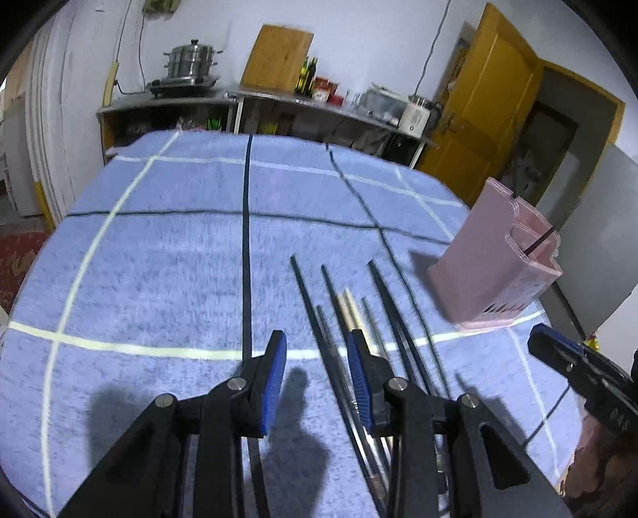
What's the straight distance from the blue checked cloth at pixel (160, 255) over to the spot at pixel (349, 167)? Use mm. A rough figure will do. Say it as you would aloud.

three hundred seventy-one millimetres

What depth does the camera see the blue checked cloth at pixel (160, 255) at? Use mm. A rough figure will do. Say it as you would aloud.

one hundred eighty-six millimetres

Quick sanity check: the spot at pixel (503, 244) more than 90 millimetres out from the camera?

yes

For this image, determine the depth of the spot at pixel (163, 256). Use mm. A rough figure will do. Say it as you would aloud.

one hundred eighty-seven millimetres

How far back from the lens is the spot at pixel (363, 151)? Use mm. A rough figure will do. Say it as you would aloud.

one thousand four hundred forty-nine millimetres

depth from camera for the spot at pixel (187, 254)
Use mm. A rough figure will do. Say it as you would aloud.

one hundred ninety-seven millimetres

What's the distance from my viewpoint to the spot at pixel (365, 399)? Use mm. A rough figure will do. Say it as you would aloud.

seventy-four millimetres

